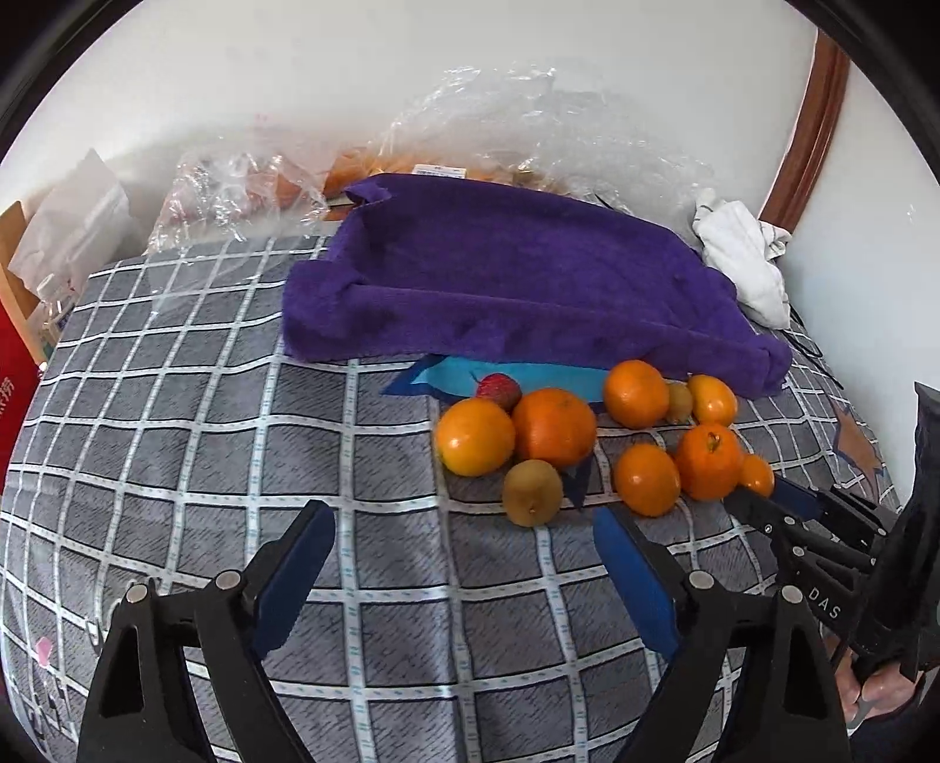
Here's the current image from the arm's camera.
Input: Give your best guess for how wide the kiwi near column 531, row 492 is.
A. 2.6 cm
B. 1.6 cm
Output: A.
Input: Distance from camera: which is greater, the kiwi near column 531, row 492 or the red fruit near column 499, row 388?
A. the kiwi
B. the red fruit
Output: B.
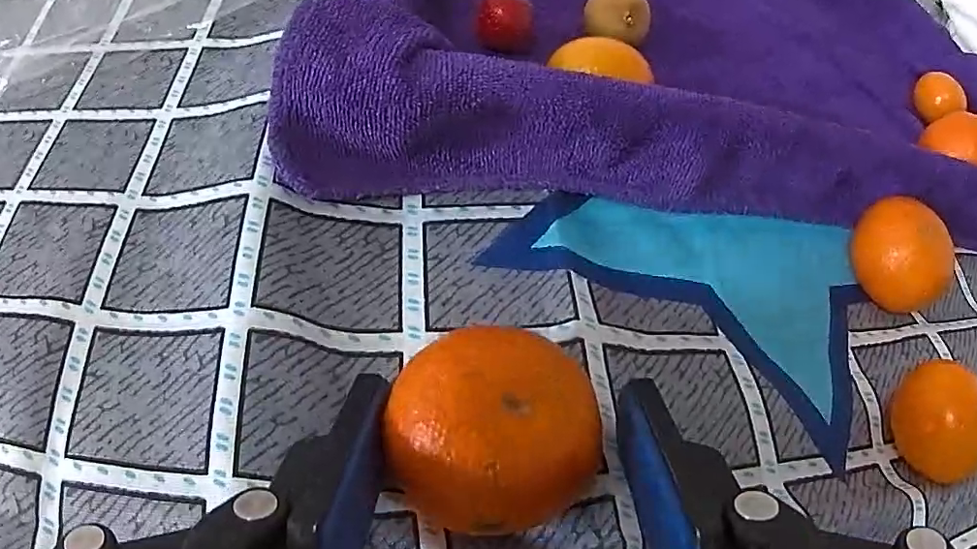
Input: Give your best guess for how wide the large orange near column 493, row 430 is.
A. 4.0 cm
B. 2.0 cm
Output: A.
